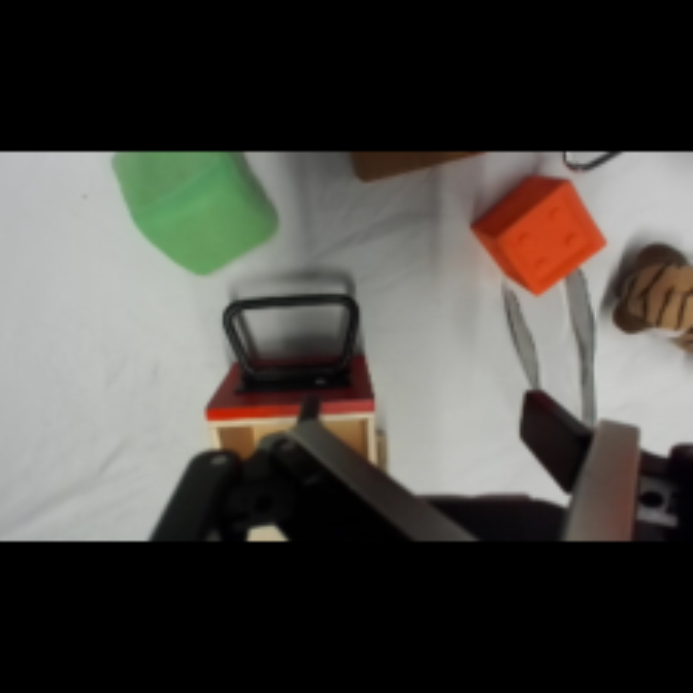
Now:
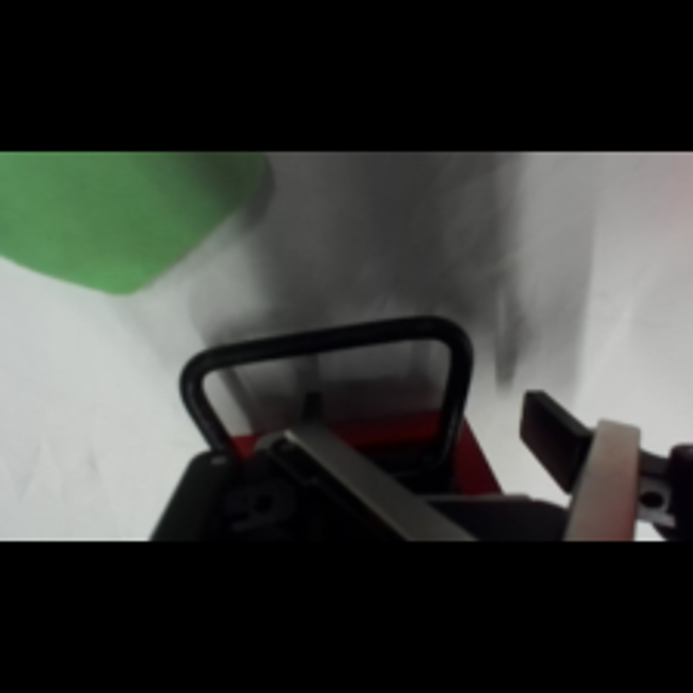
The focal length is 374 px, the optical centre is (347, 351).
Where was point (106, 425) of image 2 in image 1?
[169, 348]
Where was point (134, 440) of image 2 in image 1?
[183, 359]
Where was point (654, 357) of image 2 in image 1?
[465, 338]
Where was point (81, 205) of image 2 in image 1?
[203, 236]
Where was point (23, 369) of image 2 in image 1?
[133, 310]
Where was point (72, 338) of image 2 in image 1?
[164, 296]
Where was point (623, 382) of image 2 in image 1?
[452, 350]
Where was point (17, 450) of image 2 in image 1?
[113, 358]
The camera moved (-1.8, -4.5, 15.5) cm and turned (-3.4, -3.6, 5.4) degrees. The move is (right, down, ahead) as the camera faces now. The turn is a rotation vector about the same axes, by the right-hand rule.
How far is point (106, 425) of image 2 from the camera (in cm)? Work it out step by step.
In image 1: (169, 348)
Lens distortion: small
Corrected for the turn = (169, 348) rotated by (3.4, 3.6, -5.4) degrees = (196, 341)
Disparity in x = 196 − 106 = 90 px
Pixels from centre = 196 − 347 = -151 px
Depth = (focal length × move right − pixels from centre × move ahead) ÷ disparity = (374 × (-1.8) − (-151) × 15.5) ÷ 90 = (-673.2 − (-2340.5)) ÷ 90 = 1667.3 ÷ 90 = 18.5 cm
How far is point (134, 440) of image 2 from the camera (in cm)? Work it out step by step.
In image 1: (183, 359)
Lens distortion: small
Corrected for the turn = (183, 359) rotated by (3.4, 3.6, -5.4) degrees = (211, 351)
Disparity in y = 351 − 440 = -89 px
Pixels from centre = 351 − 351 = 0 px
Depth = (focal length × move down − pixels from centre × move ahead) ÷ disparity = (374 × (-4.5) − 0 × 15.5) ÷ (-89) = (-1683 − 0) ÷ (-89) = -1683 ÷ (-89) = 18.9 cm
